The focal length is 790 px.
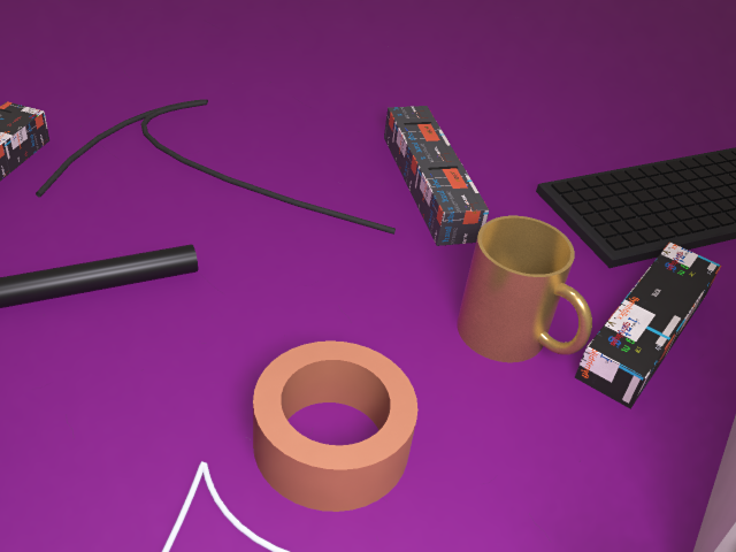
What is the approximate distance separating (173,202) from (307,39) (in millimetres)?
407

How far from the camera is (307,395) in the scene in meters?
0.595

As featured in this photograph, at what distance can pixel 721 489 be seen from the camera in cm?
54.8

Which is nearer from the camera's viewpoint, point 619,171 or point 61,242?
point 61,242

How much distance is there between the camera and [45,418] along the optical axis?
0.571m

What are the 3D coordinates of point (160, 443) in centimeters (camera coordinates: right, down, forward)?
(-14.9, 12.0, 56.5)

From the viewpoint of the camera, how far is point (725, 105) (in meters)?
1.049

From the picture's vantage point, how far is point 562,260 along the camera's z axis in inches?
25.31

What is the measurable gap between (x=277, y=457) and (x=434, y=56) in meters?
0.710

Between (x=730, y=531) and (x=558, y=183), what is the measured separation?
45.0 cm

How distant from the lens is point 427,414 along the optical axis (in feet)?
2.000

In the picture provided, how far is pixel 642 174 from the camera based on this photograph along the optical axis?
86.9 cm

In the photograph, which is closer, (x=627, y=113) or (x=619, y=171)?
(x=619, y=171)

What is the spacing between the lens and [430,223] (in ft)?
2.548

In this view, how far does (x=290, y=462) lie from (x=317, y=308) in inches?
7.68

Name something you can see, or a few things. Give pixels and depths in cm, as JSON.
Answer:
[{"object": "box", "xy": [646, 324], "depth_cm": 65.6}, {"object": "keyboard", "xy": [683, 202], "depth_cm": 83.4}]

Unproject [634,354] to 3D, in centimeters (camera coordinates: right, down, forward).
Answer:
(20.8, 6.2, 62.8)
